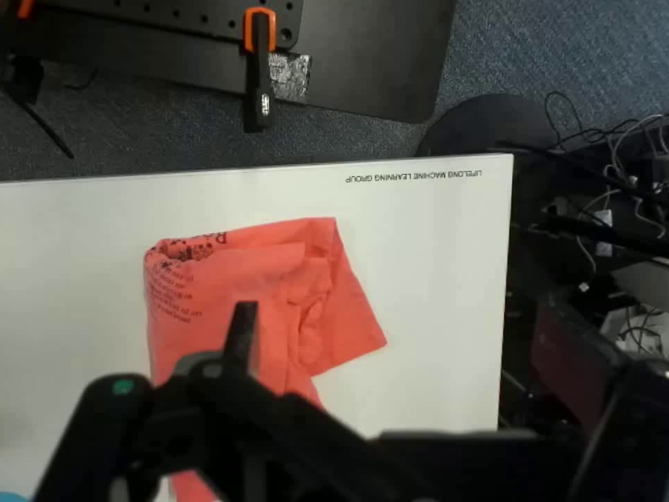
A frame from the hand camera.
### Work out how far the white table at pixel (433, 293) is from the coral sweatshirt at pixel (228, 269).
About 25.4 cm.

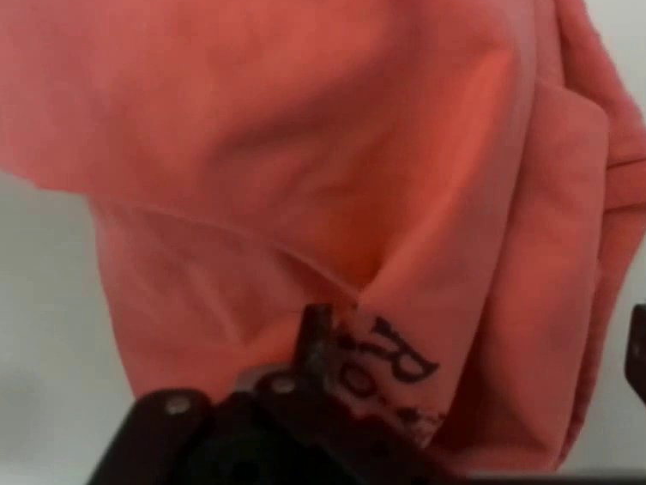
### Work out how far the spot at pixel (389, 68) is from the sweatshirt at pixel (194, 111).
About 4.3 cm.

